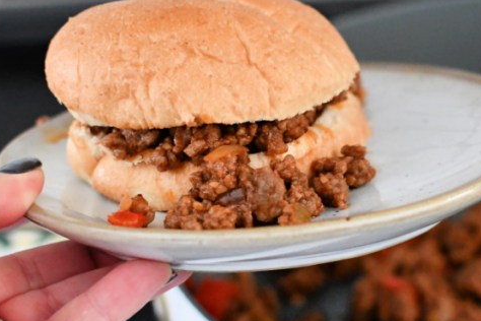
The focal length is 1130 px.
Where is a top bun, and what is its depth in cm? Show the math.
Location: (198, 59)
Endpoints: (46, 65), (351, 53)
Apparent size = sqrt((351 - 46)**2 + (65 - 53)**2) = 305 px
Actual size ~ 10.2 cm
Distance = focal length * actual size / apparent size = 1130 * 10.2 / 305 = 37.8 cm
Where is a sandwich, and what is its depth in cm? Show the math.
Location: (210, 106)
Endpoints: (46, 71), (366, 140)
Apparent size = sqrt((366 - 46)**2 + (140 - 71)**2) = 327 px
Actual size ~ 11.0 cm
Distance = focal length * actual size / apparent size = 1130 * 11.0 / 327 = 38.0 cm
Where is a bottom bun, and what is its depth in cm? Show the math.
Location: (178, 180)
Endpoints: (77, 176), (368, 129)
Apparent size = sqrt((368 - 77)**2 + (176 - 129)**2) = 295 px
Actual size ~ 10.3 cm
Distance = focal length * actual size / apparent size = 1130 * 10.3 / 295 = 39.5 cm
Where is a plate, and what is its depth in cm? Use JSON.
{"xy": [399, 205], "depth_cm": 35.8}
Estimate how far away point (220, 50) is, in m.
0.371
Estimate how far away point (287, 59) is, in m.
0.378
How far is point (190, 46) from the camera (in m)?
0.370
